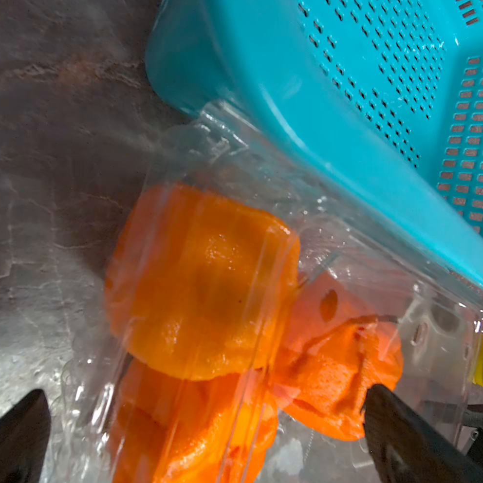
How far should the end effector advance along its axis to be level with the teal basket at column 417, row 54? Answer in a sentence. The gripper's remaining advance to be level with the teal basket at column 417, row 54 is 0.241 metres.
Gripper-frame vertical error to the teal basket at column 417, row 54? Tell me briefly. Go 0.078 metres up.
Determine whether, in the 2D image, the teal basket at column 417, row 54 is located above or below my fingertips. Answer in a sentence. The teal basket at column 417, row 54 appears above the fingertips in the 2D image.
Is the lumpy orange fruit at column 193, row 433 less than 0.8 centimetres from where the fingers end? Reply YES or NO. NO.
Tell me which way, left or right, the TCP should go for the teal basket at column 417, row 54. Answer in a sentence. To line up with the teal basket at column 417, row 54, the gripper must shift right.
